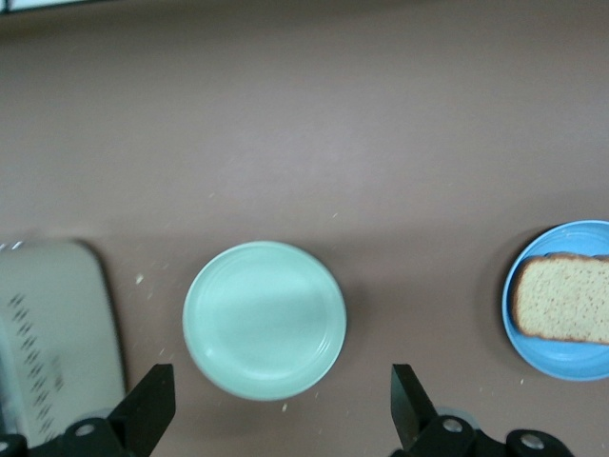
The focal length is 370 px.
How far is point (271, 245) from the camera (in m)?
0.45
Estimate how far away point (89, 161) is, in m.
0.46
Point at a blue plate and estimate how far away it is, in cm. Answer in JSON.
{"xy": [563, 361], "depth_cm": 46.3}
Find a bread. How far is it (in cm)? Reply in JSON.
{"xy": [561, 289], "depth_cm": 44.5}
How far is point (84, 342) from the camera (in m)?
0.40
